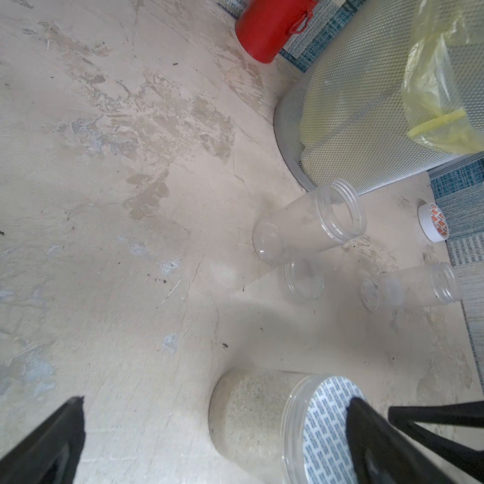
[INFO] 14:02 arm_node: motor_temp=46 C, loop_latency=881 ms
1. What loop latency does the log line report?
881 ms
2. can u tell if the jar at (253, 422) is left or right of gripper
Easy: right.
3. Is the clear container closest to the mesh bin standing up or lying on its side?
Lying on its side
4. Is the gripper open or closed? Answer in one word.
Open
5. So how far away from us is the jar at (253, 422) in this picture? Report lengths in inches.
The camera is 8.3 inches from the jar at (253, 422).
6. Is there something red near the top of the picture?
Yes, a red object
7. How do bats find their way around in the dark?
Many bats use echolocation, making sounds and listening for the echoes.
